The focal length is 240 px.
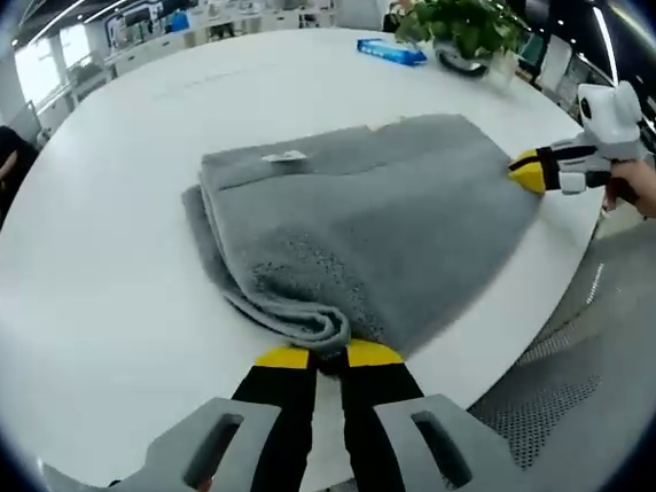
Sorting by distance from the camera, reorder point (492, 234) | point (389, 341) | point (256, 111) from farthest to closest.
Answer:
point (256, 111)
point (492, 234)
point (389, 341)

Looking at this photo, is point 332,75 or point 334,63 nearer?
point 332,75

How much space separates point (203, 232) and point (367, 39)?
68.5 cm

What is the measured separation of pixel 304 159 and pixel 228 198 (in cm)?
7.0

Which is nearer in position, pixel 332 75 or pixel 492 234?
pixel 492 234

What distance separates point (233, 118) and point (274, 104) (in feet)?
0.19

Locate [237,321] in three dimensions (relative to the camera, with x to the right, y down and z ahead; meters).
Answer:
(-0.054, 0.046, 0.135)

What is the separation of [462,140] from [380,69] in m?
0.30

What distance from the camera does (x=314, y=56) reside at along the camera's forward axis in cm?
43.2

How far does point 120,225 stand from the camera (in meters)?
0.17

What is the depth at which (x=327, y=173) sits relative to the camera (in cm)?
18.0

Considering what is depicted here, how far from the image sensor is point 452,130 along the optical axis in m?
0.24

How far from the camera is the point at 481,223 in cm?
17.4

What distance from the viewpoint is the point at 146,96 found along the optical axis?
336mm

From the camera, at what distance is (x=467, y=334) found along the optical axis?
13.7cm

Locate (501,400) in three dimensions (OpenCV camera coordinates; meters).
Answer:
(0.118, 0.106, 0.108)

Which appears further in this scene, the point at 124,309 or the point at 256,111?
the point at 256,111

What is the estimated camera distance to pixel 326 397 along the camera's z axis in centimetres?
11.6

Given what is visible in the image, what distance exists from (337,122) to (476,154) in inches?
6.51

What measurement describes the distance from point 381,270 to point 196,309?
0.12 metres

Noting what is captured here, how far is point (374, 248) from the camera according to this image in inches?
5.73

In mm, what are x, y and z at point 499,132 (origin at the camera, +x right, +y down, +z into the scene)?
(294, -190, 305)

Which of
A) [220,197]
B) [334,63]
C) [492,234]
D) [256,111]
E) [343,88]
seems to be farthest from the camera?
[334,63]
